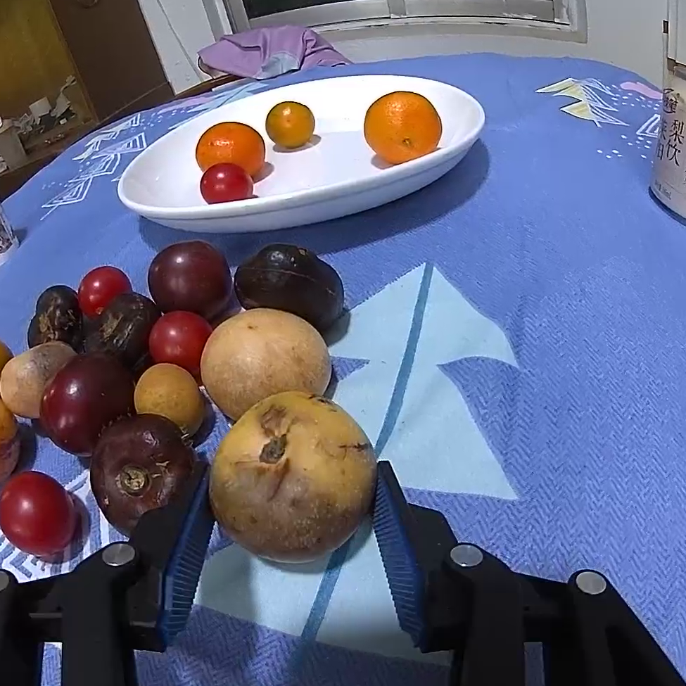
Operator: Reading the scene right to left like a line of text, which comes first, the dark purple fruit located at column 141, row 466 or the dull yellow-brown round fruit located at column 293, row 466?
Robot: the dull yellow-brown round fruit
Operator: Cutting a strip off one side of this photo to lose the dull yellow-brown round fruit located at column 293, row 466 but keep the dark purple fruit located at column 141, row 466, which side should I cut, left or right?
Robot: right
